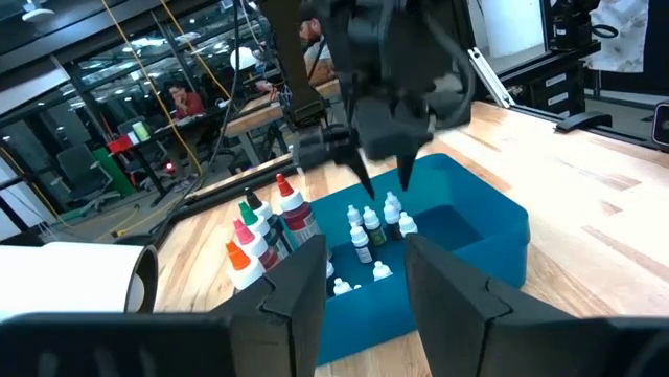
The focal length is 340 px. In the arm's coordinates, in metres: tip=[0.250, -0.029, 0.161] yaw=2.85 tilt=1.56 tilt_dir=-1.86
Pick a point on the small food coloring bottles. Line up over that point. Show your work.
Small food coloring bottles: at (359, 236)
Where the gripper would land: below the image
Offset right in the image ≈ -0.032 m
Offset up in the image ≈ 0.241 m
Image right, in the arm's axes = (cos(yaw), sin(yaw)) = (cos(2.85), sin(2.85)) = (-0.958, 0.287)
Image up, in the arm's axes = (-sin(yaw), cos(yaw)) = (-0.287, -0.958)
Move = offset right · image right + offset up · image up = -0.032 · (-0.958, 0.287) + 0.241 · (-0.287, -0.958) = (-0.039, -0.240) m
Goal = tip + move = (0.250, -0.029) + (-0.039, -0.240) = (0.211, -0.269) m
Distance to move = √((-0.039)² + (-0.240)²) = 0.243 m
Lined up before the move (within 0.02 m)? 0.243 ≥ 0.02, so no
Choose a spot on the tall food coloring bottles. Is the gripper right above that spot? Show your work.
Tall food coloring bottles: at (298, 219)
Where the gripper would land: below the image
Offset right in the image ≈ -0.091 m
Offset up in the image ≈ 0.254 m
Image right, in the arm's axes = (cos(yaw), sin(yaw)) = (cos(2.85), sin(2.85)) = (-0.958, 0.287)
Image up, in the arm's axes = (-sin(yaw), cos(yaw)) = (-0.287, -0.958)
Move = offset right · image right + offset up · image up = -0.091 · (-0.958, 0.287) + 0.254 · (-0.287, -0.958) = (0.014, -0.269) m
Goal = tip + move = (0.250, -0.029) + (0.014, -0.269) = (0.264, -0.298) m
Distance to move = √(0.014² + (-0.269)²) = 0.269 m
Lined up (within 0.02 m)? 0.269 ≥ 0.02, so no
